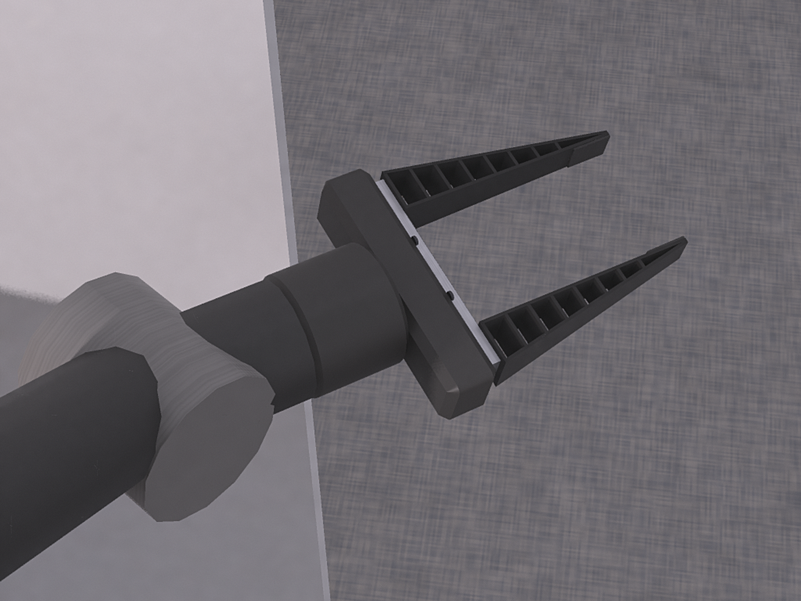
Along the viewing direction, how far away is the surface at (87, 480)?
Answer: about 61.9 centimeters
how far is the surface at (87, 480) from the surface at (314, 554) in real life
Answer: about 61.6 centimeters
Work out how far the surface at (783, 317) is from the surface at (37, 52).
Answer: about 128.0 centimeters
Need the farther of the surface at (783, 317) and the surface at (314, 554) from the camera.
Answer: the surface at (783, 317)
